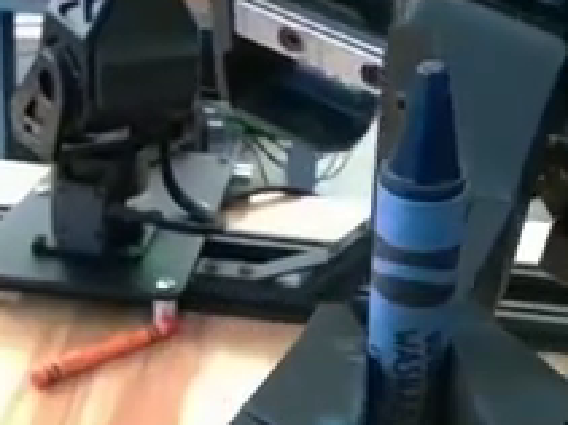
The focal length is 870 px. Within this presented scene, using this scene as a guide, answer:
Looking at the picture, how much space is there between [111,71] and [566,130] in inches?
13.06

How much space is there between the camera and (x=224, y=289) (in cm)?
49.9

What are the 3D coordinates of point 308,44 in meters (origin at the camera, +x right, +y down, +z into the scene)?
(0.005, -0.034, 0.176)

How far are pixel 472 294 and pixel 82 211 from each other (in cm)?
39.3

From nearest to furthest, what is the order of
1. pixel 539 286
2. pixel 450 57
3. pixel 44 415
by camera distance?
pixel 450 57 < pixel 44 415 < pixel 539 286

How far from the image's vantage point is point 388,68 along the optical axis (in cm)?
14.6

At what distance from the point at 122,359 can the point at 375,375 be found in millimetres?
388

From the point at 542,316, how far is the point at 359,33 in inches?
14.28

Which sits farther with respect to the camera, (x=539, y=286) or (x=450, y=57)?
(x=539, y=286)

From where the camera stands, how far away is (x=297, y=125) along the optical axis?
7.87 inches

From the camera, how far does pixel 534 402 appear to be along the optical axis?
0.08m

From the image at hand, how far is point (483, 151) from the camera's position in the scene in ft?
0.44

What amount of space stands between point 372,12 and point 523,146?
0.05 m

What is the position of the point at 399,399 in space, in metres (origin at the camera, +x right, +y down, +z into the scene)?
(0.012, 0.019, 0.088)

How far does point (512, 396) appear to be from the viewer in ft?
0.25

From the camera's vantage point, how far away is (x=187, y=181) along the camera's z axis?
59.7cm

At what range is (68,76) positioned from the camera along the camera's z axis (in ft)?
1.50

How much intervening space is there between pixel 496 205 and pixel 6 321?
400mm

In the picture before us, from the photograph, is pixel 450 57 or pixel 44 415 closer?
pixel 450 57

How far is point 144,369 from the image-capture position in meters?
0.45

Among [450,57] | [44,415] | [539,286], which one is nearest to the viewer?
[450,57]

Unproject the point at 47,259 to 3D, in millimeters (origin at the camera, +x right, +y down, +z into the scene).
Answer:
(-135, 27, 504)
